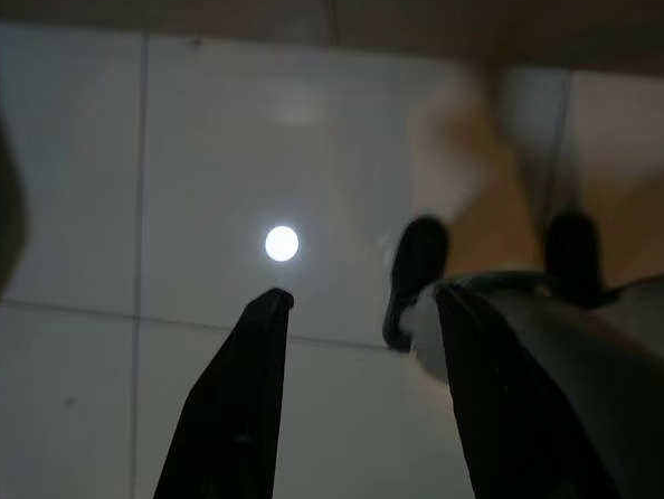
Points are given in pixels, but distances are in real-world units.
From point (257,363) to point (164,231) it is 63.0 centimetres.
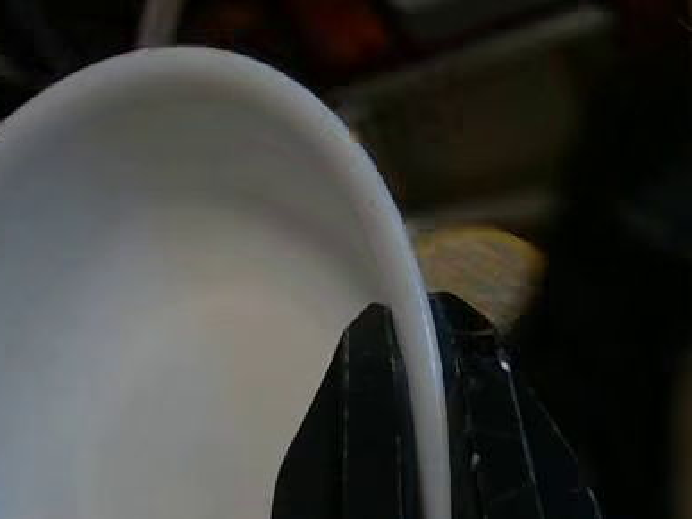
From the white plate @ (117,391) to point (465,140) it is 76.9 centimetres.
